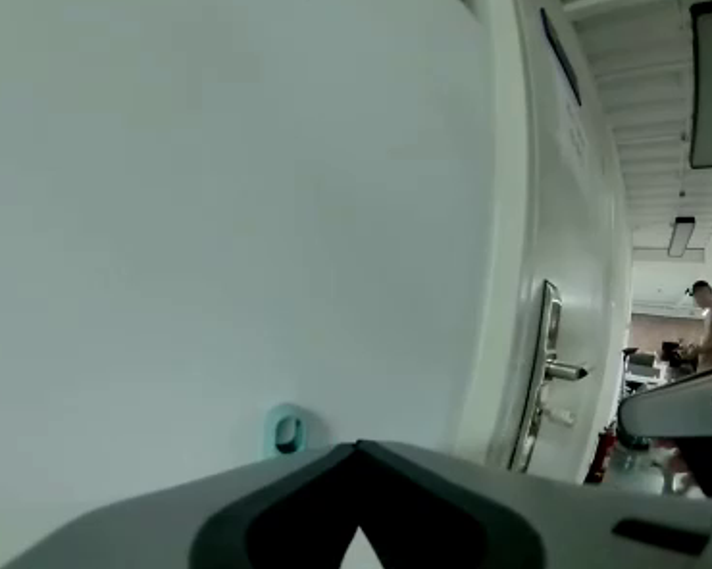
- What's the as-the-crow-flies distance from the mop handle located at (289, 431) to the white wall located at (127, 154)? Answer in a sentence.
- Measured point to point, the mop handle located at (289, 431) and the white wall located at (127, 154) are 15.6 centimeters apart.
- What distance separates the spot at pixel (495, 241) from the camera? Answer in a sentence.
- The spot at pixel (495, 241) lies at roughly 28.1 centimeters from the camera.
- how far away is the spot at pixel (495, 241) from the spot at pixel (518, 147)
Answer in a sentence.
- The Euclidean distance from the spot at pixel (518, 147) to the spot at pixel (495, 241) measures 11.2 centimeters.
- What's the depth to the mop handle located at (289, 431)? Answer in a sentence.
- The mop handle located at (289, 431) appears at a camera distance of 14.7 centimeters.
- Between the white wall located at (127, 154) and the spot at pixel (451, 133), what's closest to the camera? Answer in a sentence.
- Out of the white wall located at (127, 154) and the spot at pixel (451, 133), closest to the camera is the white wall located at (127, 154).
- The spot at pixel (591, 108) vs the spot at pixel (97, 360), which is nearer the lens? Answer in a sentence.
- In the depth comparison of the spot at pixel (591, 108) and the spot at pixel (97, 360), the closer one is the spot at pixel (97, 360).
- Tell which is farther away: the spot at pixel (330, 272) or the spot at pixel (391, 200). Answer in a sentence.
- Of the spot at pixel (330, 272) and the spot at pixel (391, 200), the one sitting further away is the spot at pixel (391, 200).
